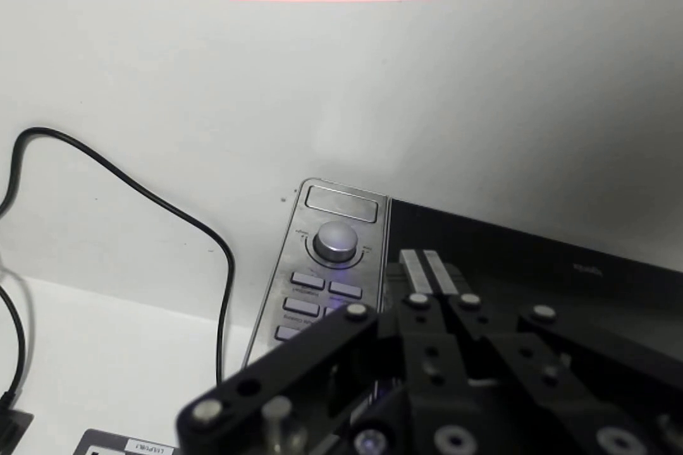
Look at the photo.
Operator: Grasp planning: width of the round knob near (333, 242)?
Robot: My estimate is 3.1 centimetres.
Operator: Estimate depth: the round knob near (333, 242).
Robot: The round knob near (333, 242) sits about 31.5 centimetres away.
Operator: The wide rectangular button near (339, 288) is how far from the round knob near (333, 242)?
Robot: About 3.5 centimetres, straight-line.
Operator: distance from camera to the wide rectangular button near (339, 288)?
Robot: Maybe 29.9 centimetres.
